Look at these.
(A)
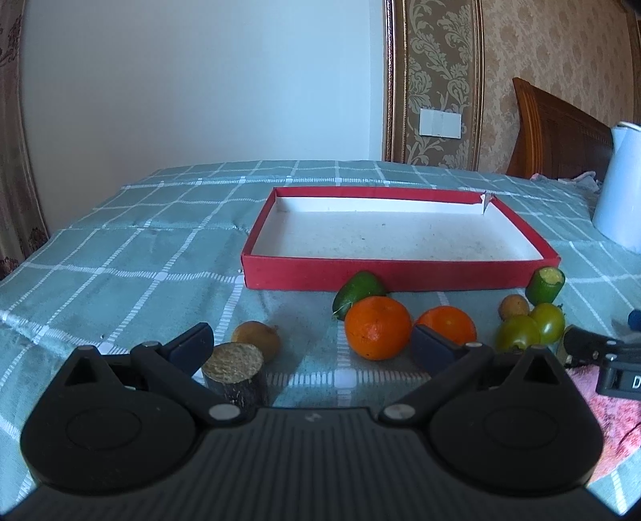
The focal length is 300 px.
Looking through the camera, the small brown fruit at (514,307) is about 197 mm away.
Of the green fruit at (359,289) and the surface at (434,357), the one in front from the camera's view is the surface at (434,357).
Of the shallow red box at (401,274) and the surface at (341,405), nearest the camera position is the surface at (341,405).
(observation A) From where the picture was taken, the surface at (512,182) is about 592 mm away.
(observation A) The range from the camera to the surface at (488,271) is 232 mm.
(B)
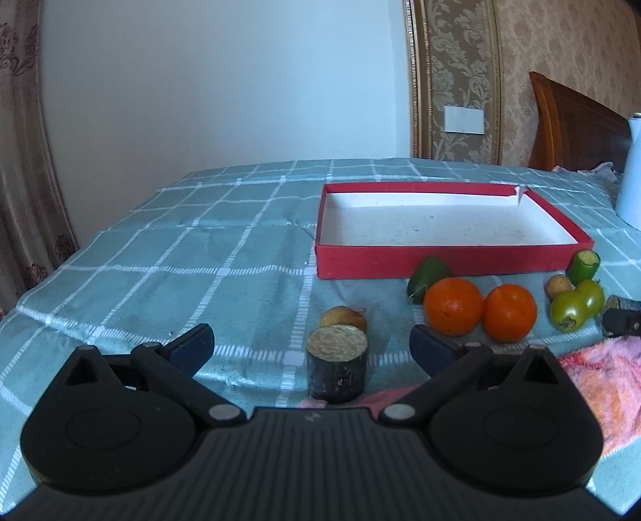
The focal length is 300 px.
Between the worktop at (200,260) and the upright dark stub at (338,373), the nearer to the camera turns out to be the upright dark stub.
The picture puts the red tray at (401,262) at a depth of 246 mm.
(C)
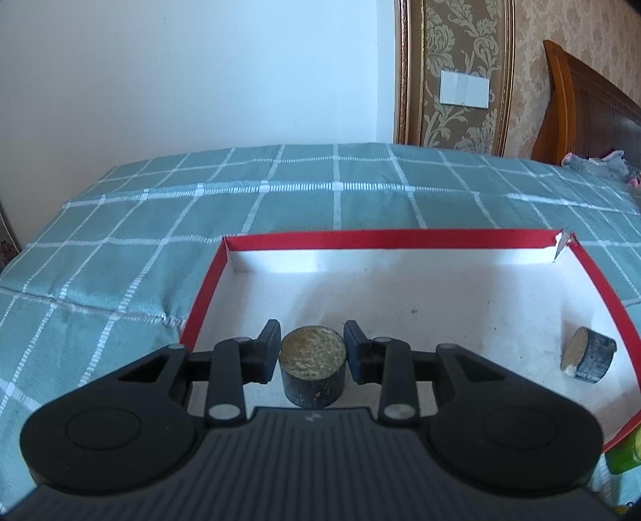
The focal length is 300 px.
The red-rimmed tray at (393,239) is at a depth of 225 mm.
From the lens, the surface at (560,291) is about 197 mm away.
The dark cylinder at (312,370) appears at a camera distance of 133 mm.
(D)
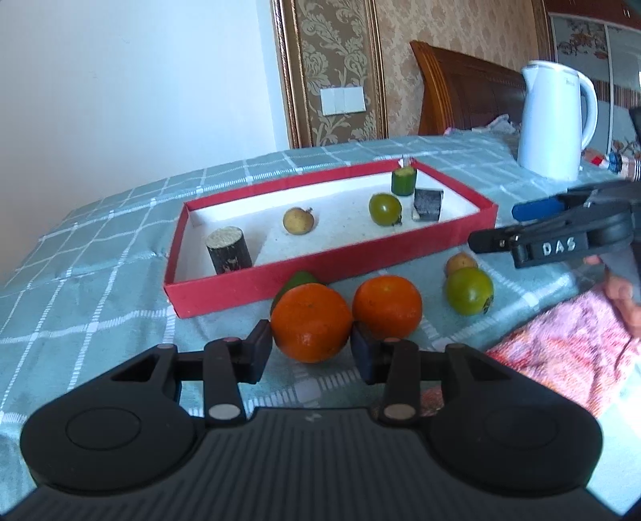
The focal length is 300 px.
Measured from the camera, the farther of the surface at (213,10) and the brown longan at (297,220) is the surface at (213,10).
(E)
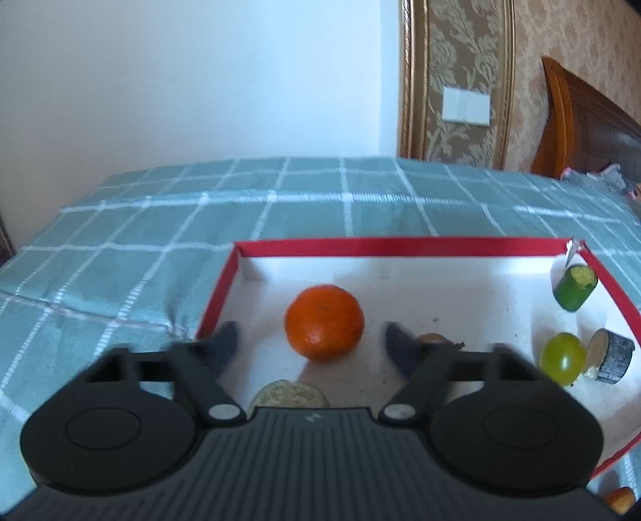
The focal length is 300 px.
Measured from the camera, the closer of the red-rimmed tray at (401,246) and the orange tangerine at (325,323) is the orange tangerine.
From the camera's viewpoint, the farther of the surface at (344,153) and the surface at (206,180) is the surface at (344,153).
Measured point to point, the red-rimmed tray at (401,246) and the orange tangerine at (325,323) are 99 mm apart.
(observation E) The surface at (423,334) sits 178 mm from the camera.
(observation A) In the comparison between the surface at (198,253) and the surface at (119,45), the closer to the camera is the surface at (198,253).
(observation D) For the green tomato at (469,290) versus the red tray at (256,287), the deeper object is the red tray.
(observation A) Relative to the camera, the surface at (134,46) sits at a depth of 631 mm.
